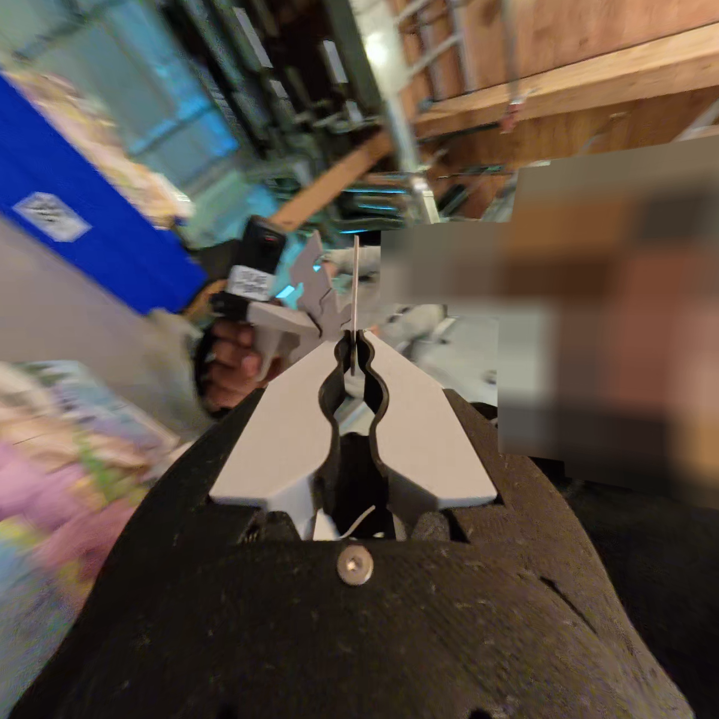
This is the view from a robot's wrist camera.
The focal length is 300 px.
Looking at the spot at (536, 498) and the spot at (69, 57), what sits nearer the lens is the spot at (536, 498).
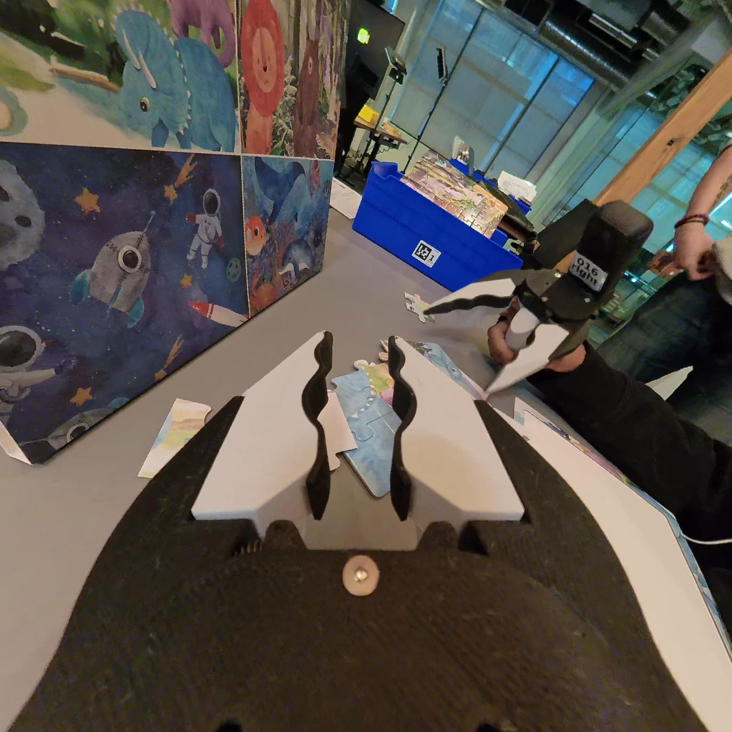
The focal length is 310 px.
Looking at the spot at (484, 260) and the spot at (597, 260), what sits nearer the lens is the spot at (597, 260).
